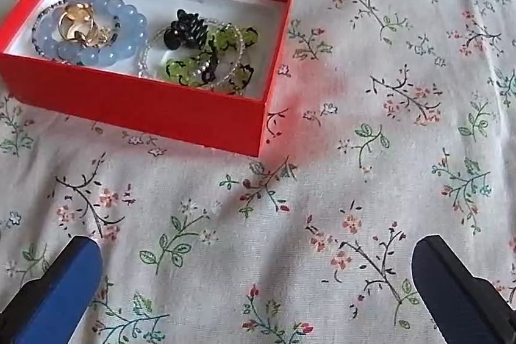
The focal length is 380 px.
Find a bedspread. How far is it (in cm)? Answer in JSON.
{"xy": [454, 86], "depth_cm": 25.1}
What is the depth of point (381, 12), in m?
0.284
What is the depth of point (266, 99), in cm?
17.7
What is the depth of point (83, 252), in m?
0.095
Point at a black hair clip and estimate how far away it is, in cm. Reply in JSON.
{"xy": [186, 30], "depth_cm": 20.9}
